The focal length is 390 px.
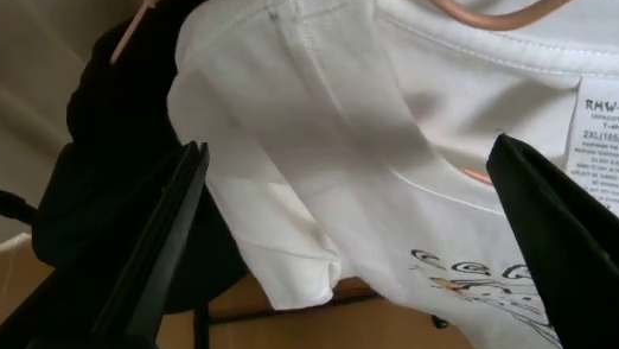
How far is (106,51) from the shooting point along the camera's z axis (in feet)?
0.988

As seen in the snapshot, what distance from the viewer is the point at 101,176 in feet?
1.102

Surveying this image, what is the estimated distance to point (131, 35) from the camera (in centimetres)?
30.3

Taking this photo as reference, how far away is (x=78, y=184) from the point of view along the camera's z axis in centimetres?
32.9

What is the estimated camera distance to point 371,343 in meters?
1.158

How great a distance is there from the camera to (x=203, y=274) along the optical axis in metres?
0.534
